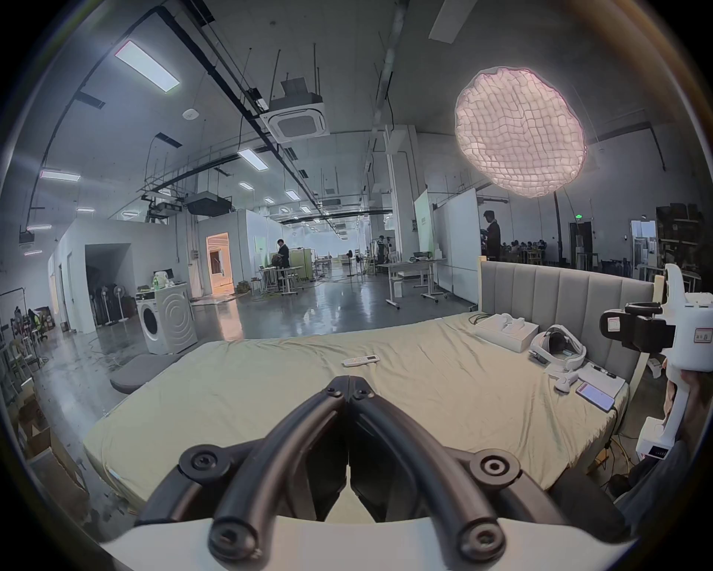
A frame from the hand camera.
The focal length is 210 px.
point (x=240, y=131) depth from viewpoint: 342.8 cm
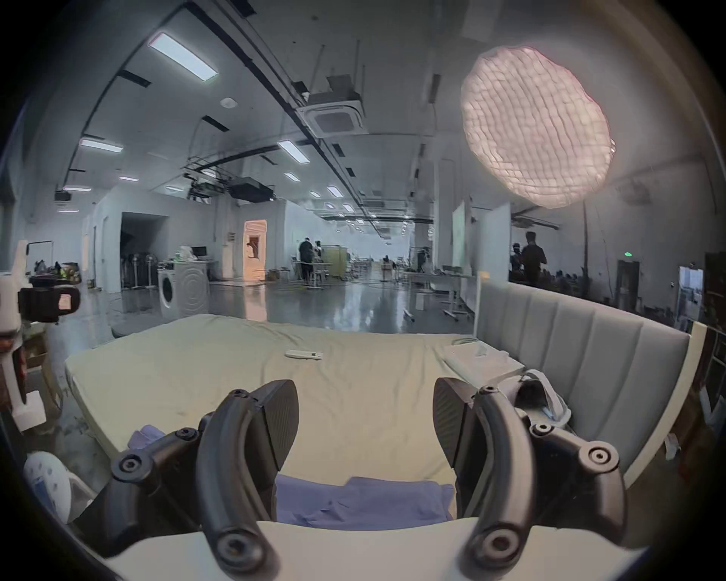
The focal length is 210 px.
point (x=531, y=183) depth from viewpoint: 82.3 cm
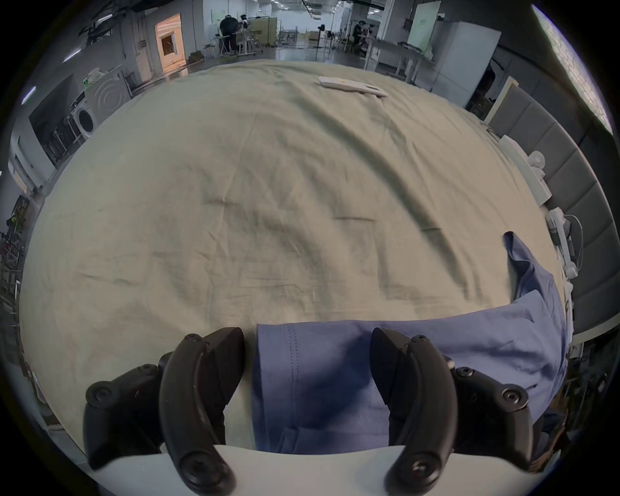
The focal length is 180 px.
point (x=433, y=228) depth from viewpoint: 14.1 cm
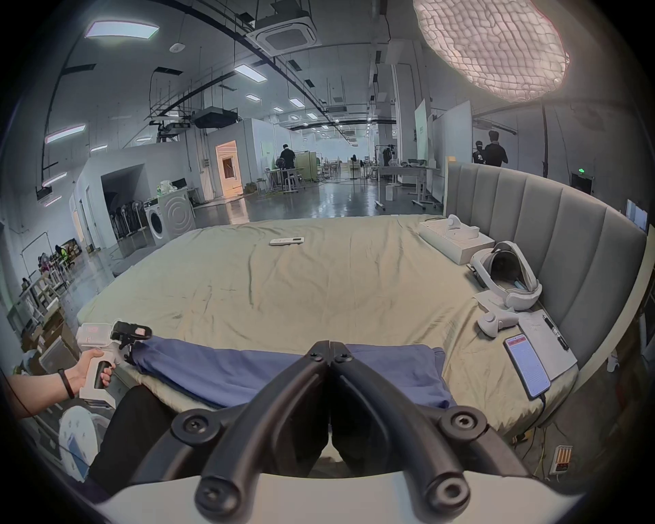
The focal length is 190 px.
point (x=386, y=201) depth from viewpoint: 364.5 cm
